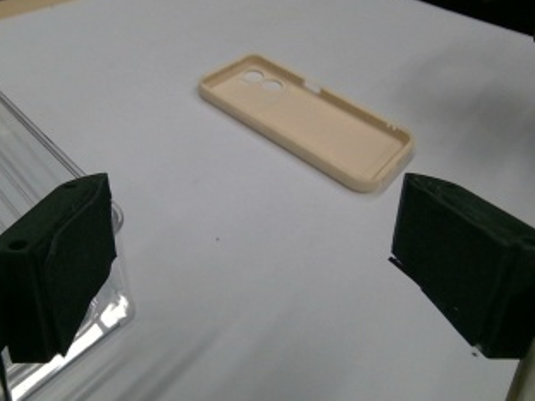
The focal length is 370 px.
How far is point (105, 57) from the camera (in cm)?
34.4
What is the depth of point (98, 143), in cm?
26.6
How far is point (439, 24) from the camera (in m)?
0.467
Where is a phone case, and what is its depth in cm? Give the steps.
Position in the image: (354, 146)
Edges: (211, 73), (398, 170)
Span in the image = √((398 − 211)² + (170 − 73)²) = 211 px
Real span ≈ 17.6 cm
Distance = focal length × real span ÷ span in the image = 370 × 17.6 ÷ 211 = 30.9 cm
